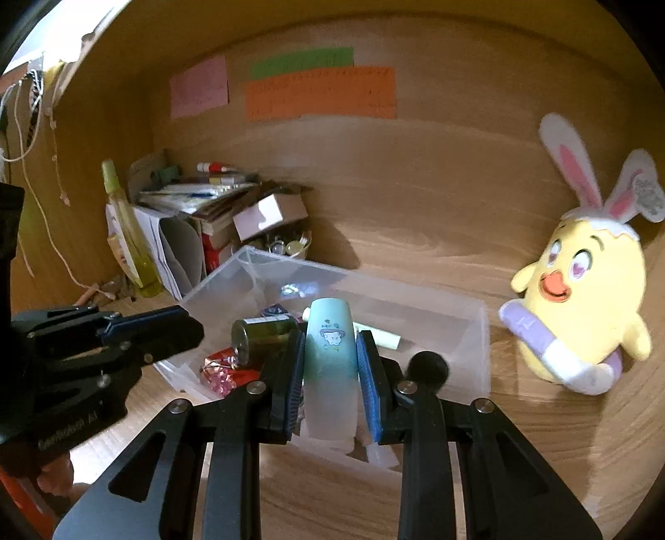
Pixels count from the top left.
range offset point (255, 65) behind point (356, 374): 144 millimeters
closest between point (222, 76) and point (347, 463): point (347, 463)
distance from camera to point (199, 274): 326 millimeters
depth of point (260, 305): 309 millimeters
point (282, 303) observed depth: 309 millimeters
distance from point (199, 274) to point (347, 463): 305 millimeters
